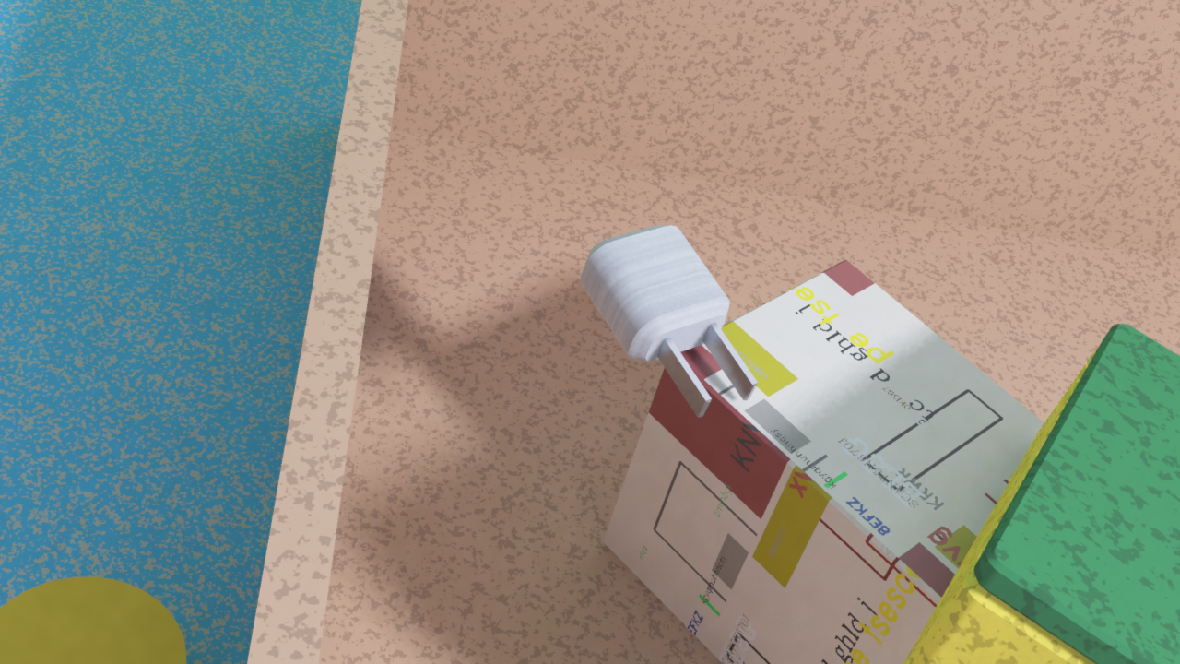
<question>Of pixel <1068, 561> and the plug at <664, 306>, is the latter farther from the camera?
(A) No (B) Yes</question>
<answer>B</answer>
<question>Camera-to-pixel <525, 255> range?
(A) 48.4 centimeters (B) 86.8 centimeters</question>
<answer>A</answer>
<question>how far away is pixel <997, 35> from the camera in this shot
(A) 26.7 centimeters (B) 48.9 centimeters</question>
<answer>B</answer>
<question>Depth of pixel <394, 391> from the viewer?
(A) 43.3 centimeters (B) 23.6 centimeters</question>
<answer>A</answer>
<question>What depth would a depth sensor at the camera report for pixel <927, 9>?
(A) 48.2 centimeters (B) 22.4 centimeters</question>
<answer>A</answer>
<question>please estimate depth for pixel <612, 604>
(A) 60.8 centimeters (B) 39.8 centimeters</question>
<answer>B</answer>
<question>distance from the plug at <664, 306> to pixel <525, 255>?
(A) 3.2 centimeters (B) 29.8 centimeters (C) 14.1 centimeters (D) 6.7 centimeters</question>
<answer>C</answer>
